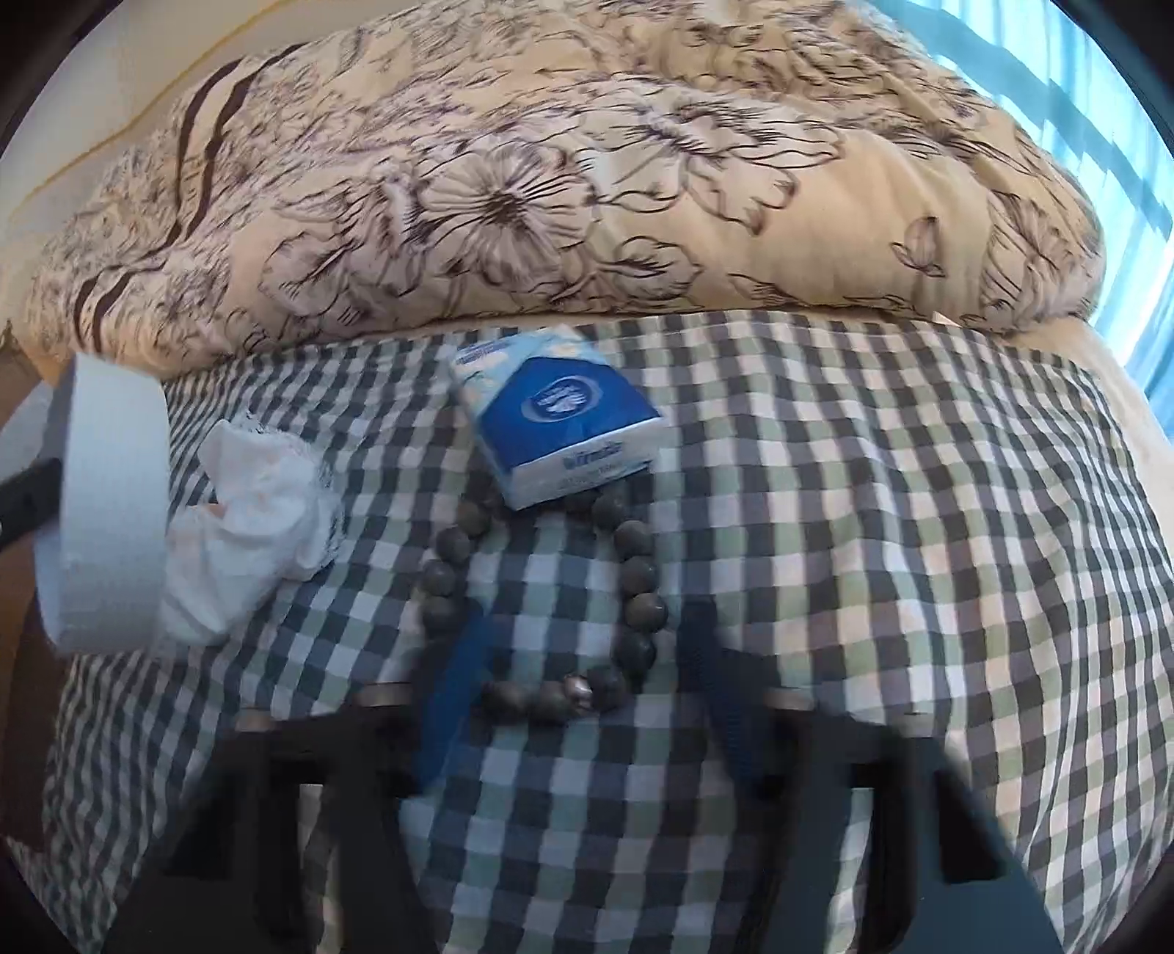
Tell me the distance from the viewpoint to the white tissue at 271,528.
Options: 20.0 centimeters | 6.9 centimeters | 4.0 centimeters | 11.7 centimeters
11.7 centimeters
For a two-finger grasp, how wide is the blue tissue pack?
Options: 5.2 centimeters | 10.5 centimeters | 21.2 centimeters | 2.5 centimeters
5.2 centimeters
